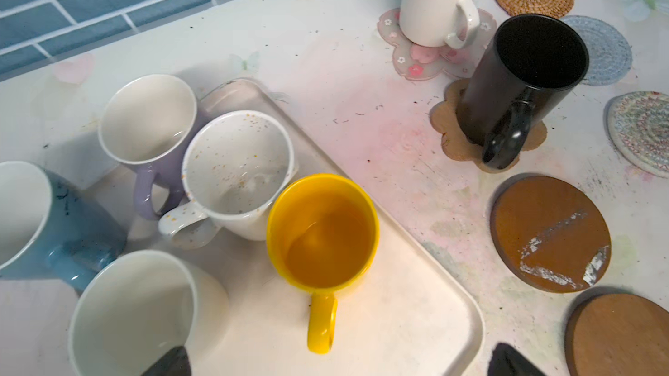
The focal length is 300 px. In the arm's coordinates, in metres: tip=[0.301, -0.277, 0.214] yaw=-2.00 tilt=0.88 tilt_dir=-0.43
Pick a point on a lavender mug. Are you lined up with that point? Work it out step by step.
Lavender mug: at (146, 120)
Where the gripper would land if lowered straight down: (339, 328)
Error right in the image ≈ -0.202 m
Error up in the image ≈ 0.187 m
Image right, in the arm's axes = (cos(yaw), sin(yaw)) = (cos(-2.00), sin(-2.00)) = (-0.416, -0.909)
Image up, in the arm's axes = (-sin(yaw), cos(yaw)) = (0.909, -0.416)
Move = error right × image right + error up × image up = -0.202 × (-0.416, -0.909) + 0.187 × (0.909, -0.416) = (0.254, 0.106) m
Goal = tip + move = (0.301, -0.277) + (0.254, 0.106) = (0.555, -0.171) m
Length of the move = √(0.254² + 0.106²) = 0.275 m
Lined up (within 0.02 m)? 0.275 ≥ 0.02, so no
